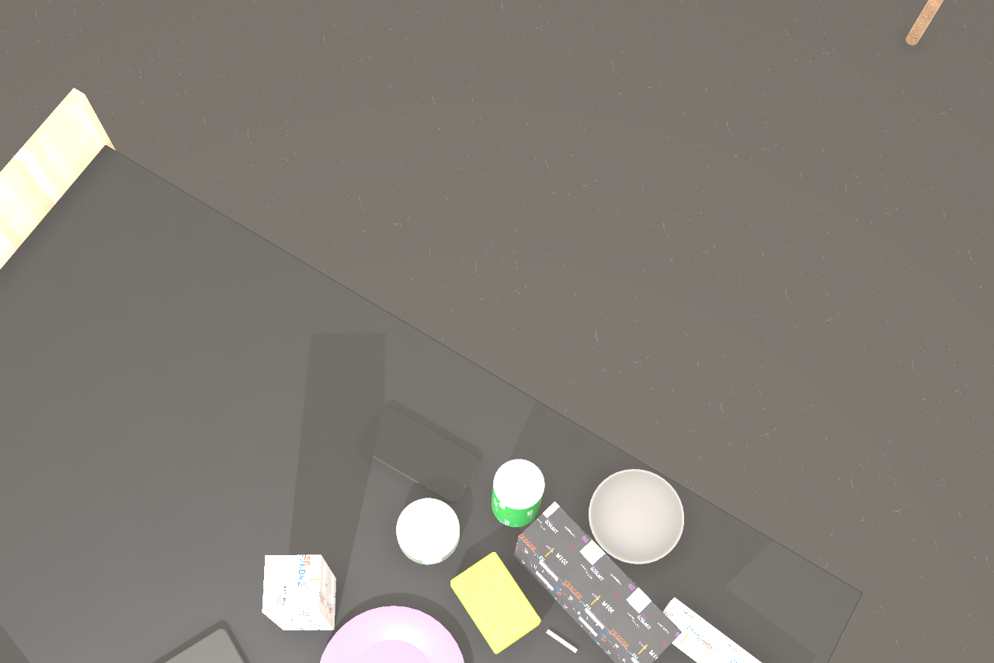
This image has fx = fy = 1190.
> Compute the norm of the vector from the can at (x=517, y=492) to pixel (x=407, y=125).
Approximately 1.30 m
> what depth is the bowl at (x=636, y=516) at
Approximately 1.63 m
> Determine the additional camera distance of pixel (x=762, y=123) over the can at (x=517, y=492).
Approximately 1.13 m
